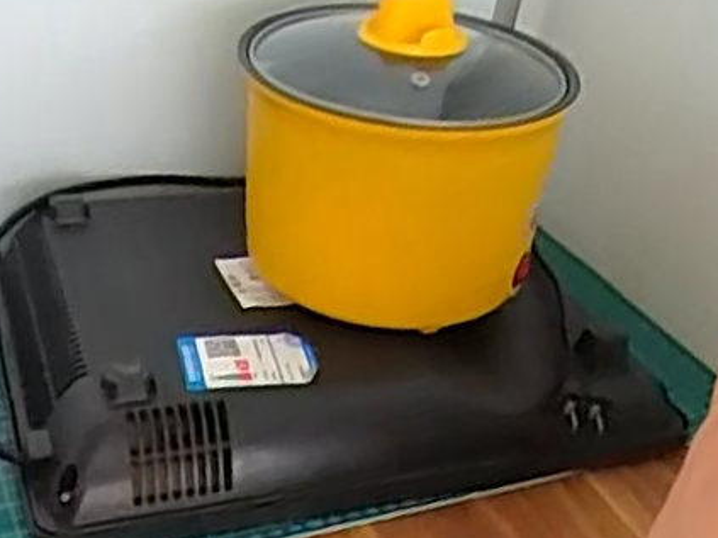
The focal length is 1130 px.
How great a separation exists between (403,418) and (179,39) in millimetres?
246

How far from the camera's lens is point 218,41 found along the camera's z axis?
2.124 ft

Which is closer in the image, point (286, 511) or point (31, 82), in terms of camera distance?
point (286, 511)

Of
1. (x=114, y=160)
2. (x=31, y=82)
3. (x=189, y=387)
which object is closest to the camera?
(x=189, y=387)

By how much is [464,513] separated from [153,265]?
22.4cm

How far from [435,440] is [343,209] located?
125 mm

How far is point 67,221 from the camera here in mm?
659

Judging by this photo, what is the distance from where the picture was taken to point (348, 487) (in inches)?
21.50

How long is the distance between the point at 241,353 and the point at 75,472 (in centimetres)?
10.1

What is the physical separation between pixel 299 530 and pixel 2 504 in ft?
0.460

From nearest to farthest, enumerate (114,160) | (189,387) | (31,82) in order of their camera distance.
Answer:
(189,387)
(31,82)
(114,160)

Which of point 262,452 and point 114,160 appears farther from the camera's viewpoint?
point 114,160

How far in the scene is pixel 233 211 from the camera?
0.646 meters

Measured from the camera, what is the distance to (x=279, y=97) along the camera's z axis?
1.798 ft

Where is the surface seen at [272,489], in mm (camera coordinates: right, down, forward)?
(-42, 106, 539)

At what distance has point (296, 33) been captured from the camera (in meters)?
0.627

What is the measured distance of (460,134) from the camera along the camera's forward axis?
0.526 meters

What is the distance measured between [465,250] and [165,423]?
17.2cm

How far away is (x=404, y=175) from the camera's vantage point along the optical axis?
21.13 inches

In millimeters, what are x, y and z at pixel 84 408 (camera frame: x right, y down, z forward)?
(-126, 64, 511)

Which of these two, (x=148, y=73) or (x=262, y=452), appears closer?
(x=262, y=452)

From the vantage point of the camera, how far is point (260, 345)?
564mm

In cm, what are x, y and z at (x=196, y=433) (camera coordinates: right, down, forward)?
(-7.5, 7.6, 52.0)
